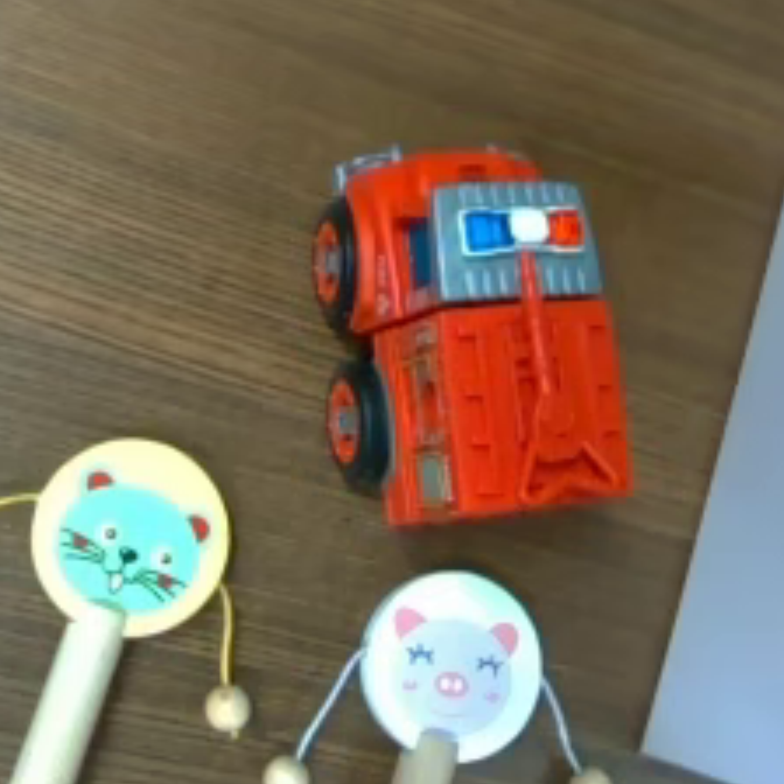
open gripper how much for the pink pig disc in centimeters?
5.0 cm
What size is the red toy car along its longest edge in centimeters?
9.0 cm
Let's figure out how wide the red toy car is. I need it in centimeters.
6.3 cm
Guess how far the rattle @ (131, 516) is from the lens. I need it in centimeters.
28.9 cm
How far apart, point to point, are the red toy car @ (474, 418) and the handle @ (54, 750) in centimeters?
12.7 cm
